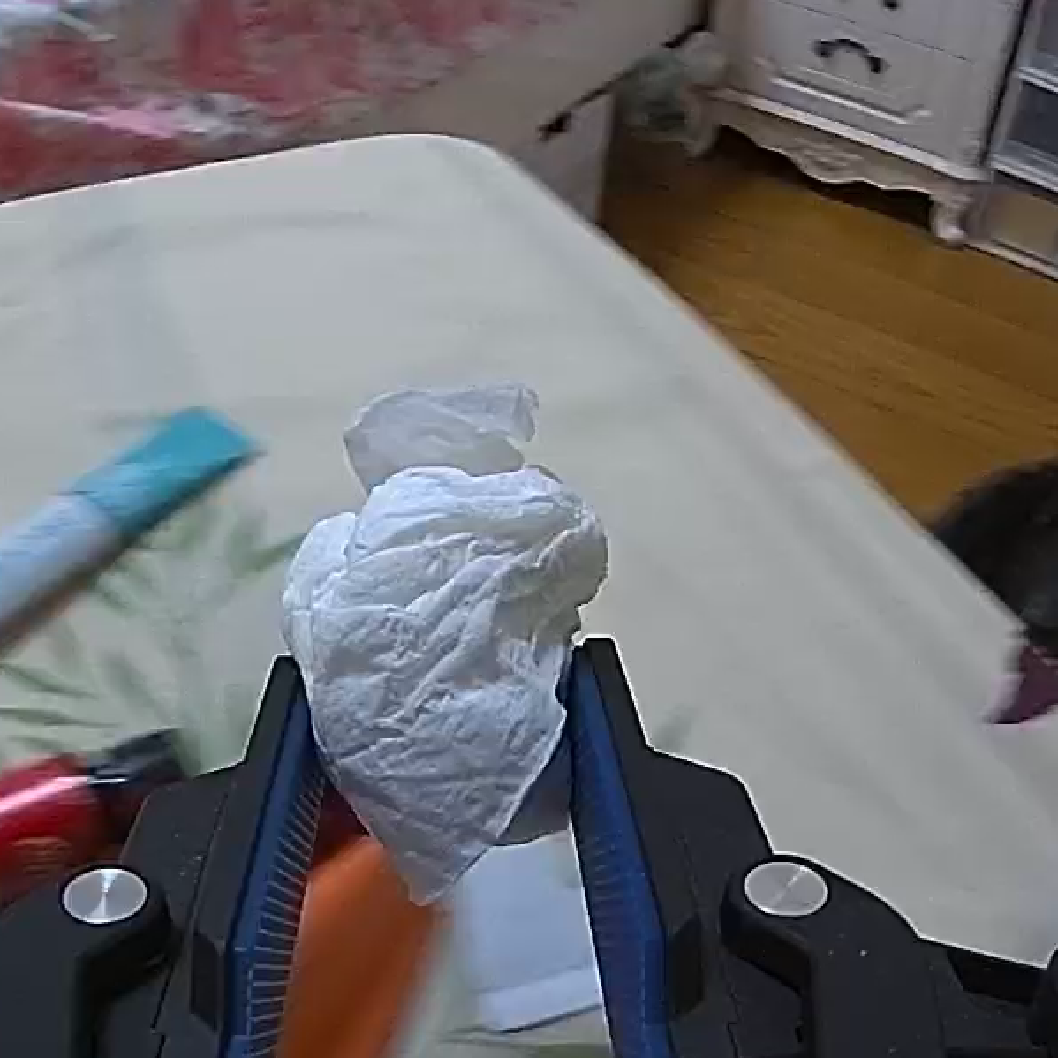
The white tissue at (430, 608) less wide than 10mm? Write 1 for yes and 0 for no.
0

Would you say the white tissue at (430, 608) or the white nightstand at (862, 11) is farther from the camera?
The white nightstand

